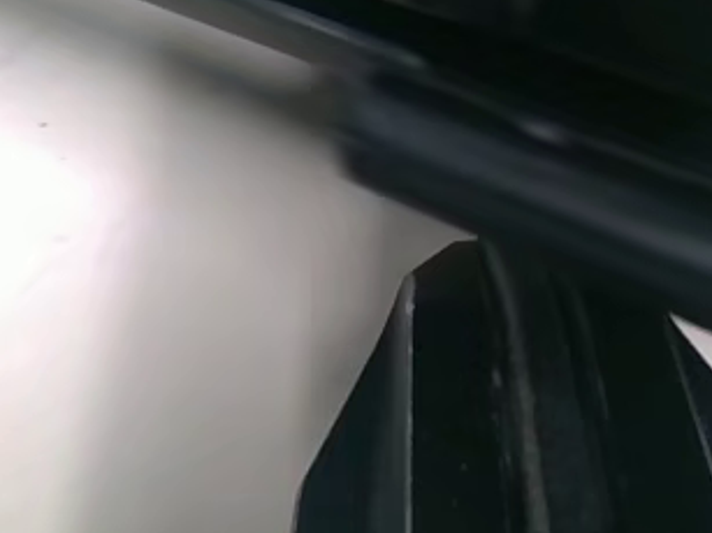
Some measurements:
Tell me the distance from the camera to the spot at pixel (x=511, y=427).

Approximately 64 millimetres.

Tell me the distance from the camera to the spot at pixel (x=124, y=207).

Approximately 114 millimetres.

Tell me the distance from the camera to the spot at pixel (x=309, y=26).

Approximately 72 millimetres.

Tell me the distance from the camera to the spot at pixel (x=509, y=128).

Approximately 64 millimetres.

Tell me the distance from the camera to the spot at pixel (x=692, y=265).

Approximately 61 millimetres.

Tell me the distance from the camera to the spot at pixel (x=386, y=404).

Approximately 69 millimetres.

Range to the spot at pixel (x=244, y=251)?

About 108 millimetres.

